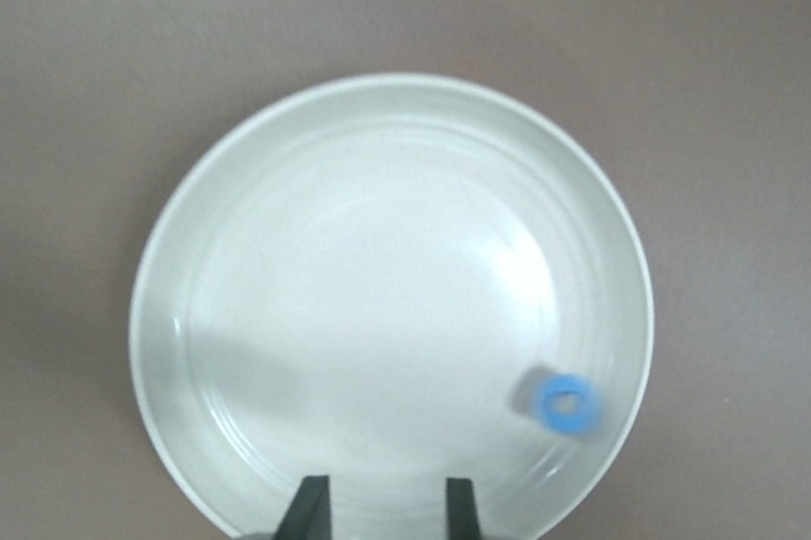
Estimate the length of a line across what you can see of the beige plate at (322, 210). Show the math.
Physical size ≈ 19.7 cm
Opposite edges: (157, 221), (627, 432)
Size in pixels = sqrt((627 - 157)^2 + (432 - 221)^2) = 515 px
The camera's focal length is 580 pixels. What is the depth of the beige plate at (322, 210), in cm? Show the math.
Depth = focal length * physical size / size in pixels = 580 * 19.7 / 515 = 22.2 cm
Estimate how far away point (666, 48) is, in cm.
23.8
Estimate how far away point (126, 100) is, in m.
0.211
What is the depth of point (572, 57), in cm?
23.3
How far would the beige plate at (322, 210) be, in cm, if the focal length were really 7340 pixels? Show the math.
Depth = focal length * physical size / size in pixels = 7340 * 19.7 / 515 = 280.8 cm
